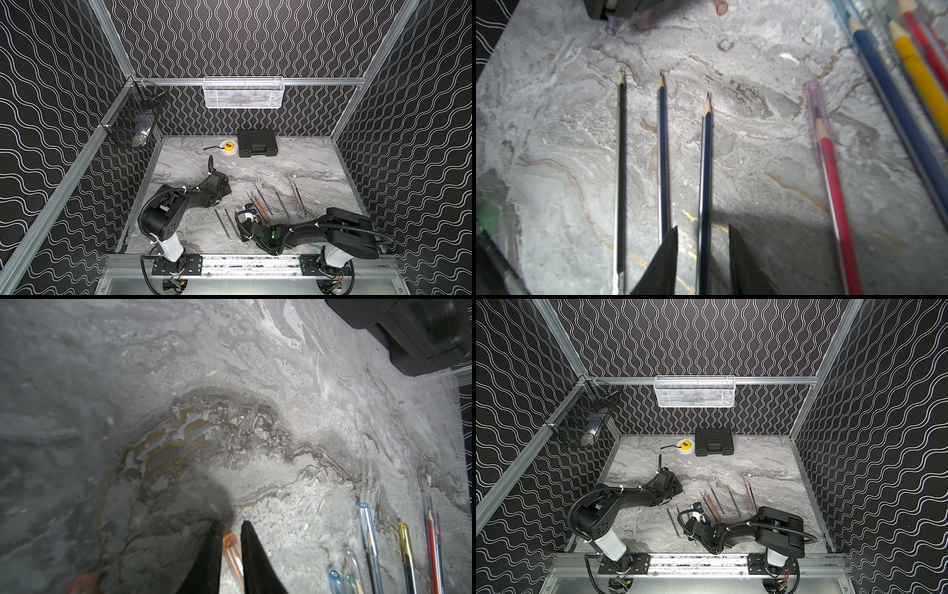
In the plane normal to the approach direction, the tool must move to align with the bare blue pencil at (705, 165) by 0 mm left and 23 mm up.
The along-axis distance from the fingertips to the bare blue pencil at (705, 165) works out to 35 mm.
